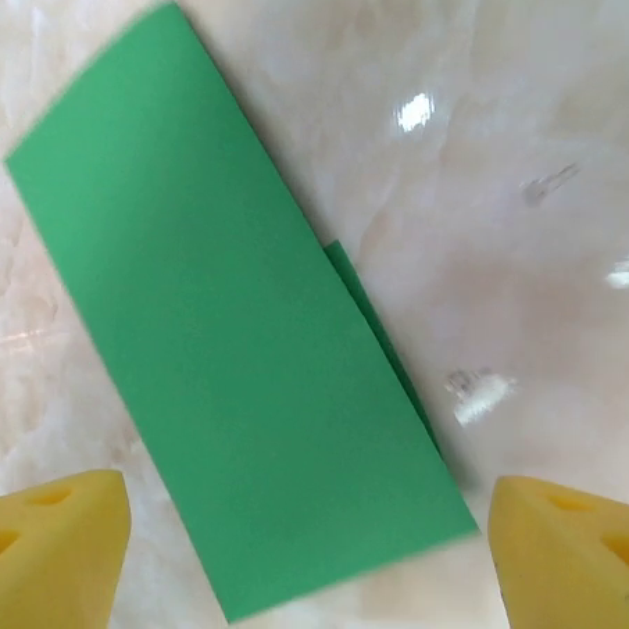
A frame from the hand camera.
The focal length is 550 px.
Prompt: How long is the thin bright green paper sheet seen at (306, 476) in actual size, in mm? Number only.
Response: 199

